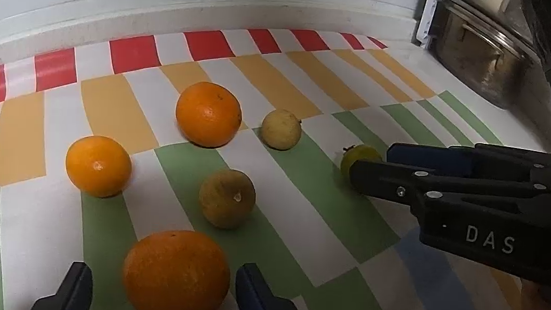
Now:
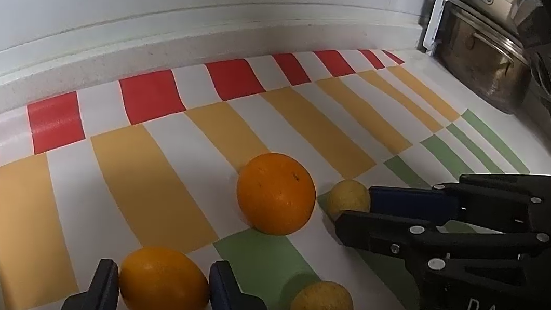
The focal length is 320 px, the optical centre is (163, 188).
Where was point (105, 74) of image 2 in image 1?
[97, 36]
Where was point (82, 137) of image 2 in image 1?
[74, 81]
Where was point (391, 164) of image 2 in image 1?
[340, 116]
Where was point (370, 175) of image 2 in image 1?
[313, 119]
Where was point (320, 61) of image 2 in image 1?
[294, 37]
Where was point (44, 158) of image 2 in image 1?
[42, 94]
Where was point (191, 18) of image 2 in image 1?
out of view
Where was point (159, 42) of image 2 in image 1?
[143, 12]
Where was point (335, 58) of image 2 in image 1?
[311, 37]
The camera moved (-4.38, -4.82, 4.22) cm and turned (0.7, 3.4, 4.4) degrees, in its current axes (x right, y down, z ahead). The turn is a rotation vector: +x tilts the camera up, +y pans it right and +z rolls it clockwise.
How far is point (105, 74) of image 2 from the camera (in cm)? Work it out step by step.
Match in image 1: (97, 36)
Lens distortion: too large to triangulate
Estimated depth ≈ 22.4 cm
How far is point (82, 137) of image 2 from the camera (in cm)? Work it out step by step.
Match in image 1: (74, 81)
Lens distortion: too large to triangulate
Estimated depth ≈ 21.5 cm
